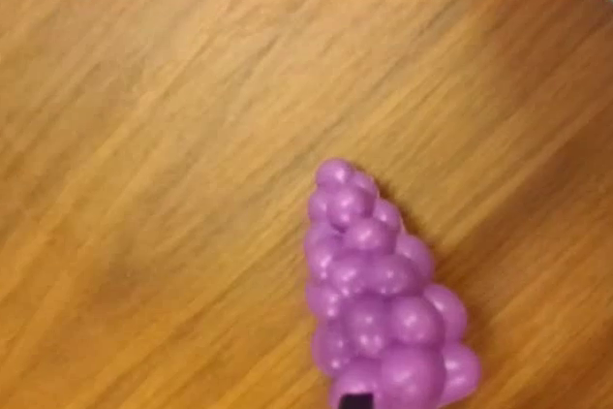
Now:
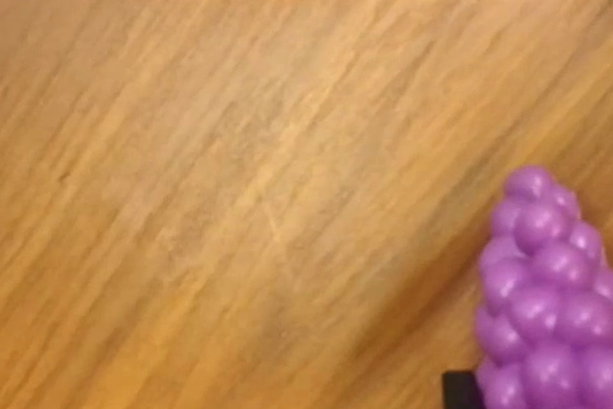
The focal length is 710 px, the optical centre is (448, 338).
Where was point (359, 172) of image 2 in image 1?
[204, 141]
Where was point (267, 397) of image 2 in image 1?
[110, 326]
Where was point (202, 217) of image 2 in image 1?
[64, 161]
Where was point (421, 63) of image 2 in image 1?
[265, 55]
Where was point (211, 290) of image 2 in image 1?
[67, 226]
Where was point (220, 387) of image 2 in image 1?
[69, 311]
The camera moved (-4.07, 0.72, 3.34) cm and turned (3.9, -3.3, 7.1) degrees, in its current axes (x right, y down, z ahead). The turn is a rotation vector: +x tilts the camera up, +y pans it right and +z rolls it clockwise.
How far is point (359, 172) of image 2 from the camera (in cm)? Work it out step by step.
Same point in image 1: (204, 141)
Lens distortion: small
Without the rotation = (204, 141) rotated by (-3.9, 3.3, -7.1) degrees = (233, 223)
Disparity in x = 233 − 359 = -126 px
Pixels from centre = 233 − 448 = -215 px
Depth = (focal length × move right − pixels from centre × move ahead) ÷ disparity = (710 × (-4.07) − (-215) × 3.34) ÷ (-126) = (-2889.7 − (-718.1)) ÷ (-126) = -2171.6 ÷ (-126) = 17.2 cm
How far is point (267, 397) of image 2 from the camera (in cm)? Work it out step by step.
Same point in image 1: (110, 326)
Lens distortion: small
Without the rotation = (110, 326) rotated by (-3.9, 3.3, -7.1) degrees = (162, 412)
Disparity in x = 162 − 267 = -105 px
Pixels from centre = 162 − 448 = -286 px
Depth = (focal length × move right − pixels from centre × move ahead) ÷ disparity = (710 × (-4.07) − (-286) × 3.34) ÷ (-105) = (-2889.7 − (-955.24)) ÷ (-105) = -1934.46 ÷ (-105) = 18.4 cm
